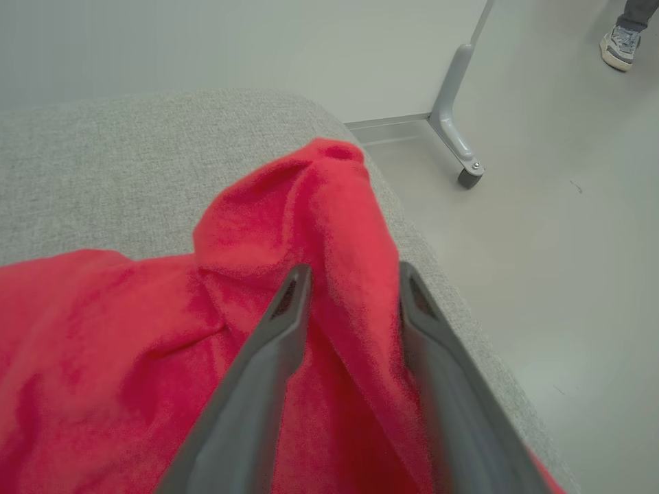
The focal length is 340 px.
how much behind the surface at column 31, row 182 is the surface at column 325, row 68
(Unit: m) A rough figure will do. 0.43 m.
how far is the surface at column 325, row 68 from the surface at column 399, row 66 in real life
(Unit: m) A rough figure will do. 0.16 m.
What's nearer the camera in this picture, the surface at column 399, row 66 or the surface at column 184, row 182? The surface at column 184, row 182.
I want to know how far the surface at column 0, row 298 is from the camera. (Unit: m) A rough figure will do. 0.12 m.
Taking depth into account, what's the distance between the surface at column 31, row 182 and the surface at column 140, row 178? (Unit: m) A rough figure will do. 0.06 m.
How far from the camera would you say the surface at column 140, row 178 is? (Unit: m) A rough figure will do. 0.21 m.
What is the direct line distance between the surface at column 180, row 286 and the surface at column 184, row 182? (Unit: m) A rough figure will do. 0.10 m.
